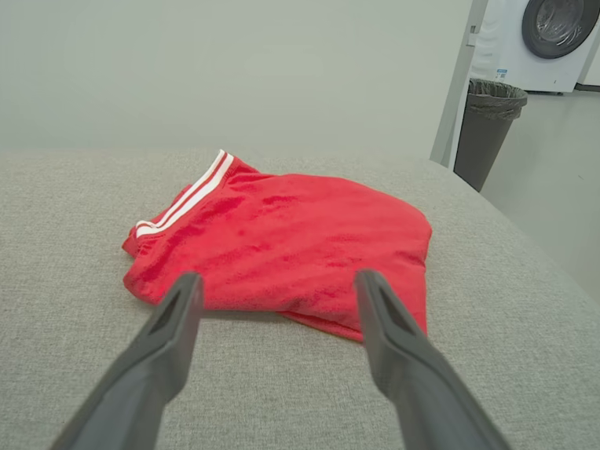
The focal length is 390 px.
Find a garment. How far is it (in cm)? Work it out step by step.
Pixel: (277, 235)
Opposite edges: (150, 220), (424, 269)
Size in pixels = √((424 − 150)² + (269 − 220)²) = 278 px
Real size ≈ 19.8 cm
Depth = focal length × real size / size in pixels = 390 × 19.8 / 278 = 27.8 cm
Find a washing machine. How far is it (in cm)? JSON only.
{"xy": [550, 7], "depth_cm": 214.0}
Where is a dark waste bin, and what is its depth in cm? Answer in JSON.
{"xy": [497, 101], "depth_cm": 114.3}
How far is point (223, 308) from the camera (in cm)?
24.1
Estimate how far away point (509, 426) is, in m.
0.206
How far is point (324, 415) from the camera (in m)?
0.207
